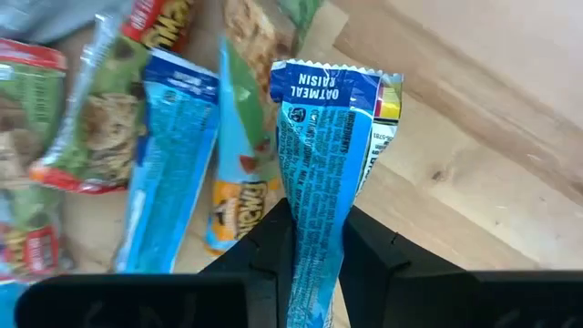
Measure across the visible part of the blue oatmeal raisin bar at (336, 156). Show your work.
Actual span ~ 6.5 cm
Edges: (336, 65), (336, 282)
Span in the image = 282 - 65 = 217 px
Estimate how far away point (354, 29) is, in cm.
11.8
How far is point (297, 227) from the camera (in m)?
0.086
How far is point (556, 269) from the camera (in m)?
0.148
